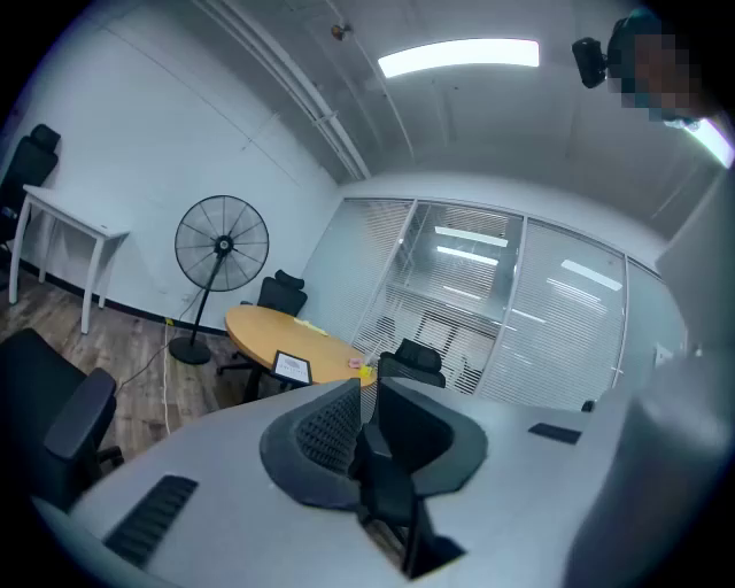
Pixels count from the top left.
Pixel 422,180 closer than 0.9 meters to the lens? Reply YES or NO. NO
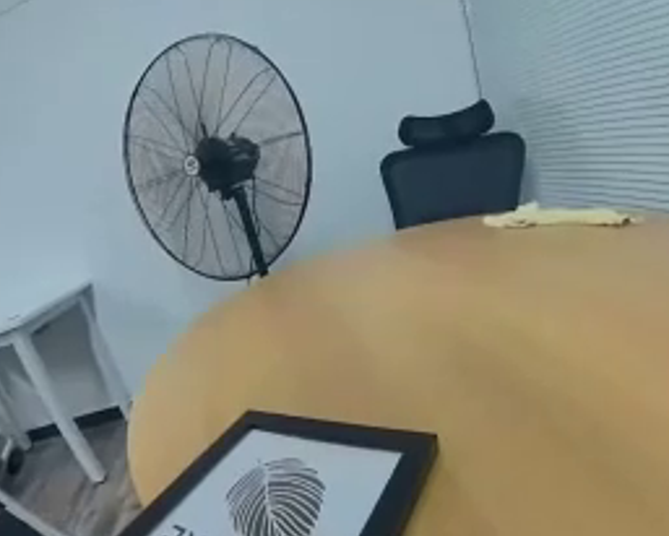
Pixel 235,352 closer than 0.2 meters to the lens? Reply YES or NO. NO
